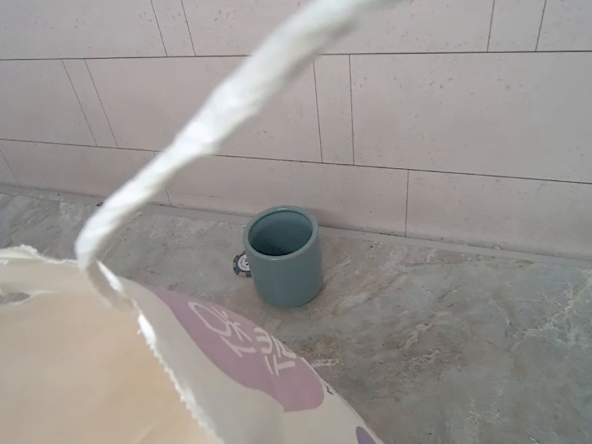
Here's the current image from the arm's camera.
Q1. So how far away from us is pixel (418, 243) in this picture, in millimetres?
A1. 536 millimetres

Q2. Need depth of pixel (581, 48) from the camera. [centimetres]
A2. 40.1 centimetres

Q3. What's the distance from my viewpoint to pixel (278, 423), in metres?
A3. 0.108 metres

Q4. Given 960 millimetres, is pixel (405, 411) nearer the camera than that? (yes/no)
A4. yes

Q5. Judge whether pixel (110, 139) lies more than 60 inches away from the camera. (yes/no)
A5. no

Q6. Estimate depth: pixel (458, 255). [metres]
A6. 0.516 metres

